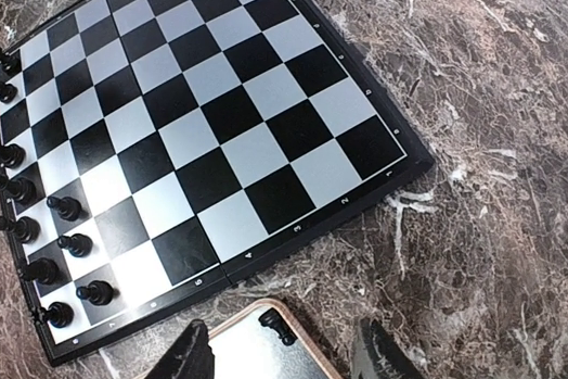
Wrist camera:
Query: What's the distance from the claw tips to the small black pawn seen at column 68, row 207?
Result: I estimate 18.4 cm.
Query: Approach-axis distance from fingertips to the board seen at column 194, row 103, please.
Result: Looks like 16.7 cm.
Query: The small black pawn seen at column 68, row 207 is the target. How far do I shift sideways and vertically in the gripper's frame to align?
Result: It's 13.9 cm to the left and 3.9 cm down.
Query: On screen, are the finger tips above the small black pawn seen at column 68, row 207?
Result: No.
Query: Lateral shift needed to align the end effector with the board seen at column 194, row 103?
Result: Should be 5.8 cm to the left.
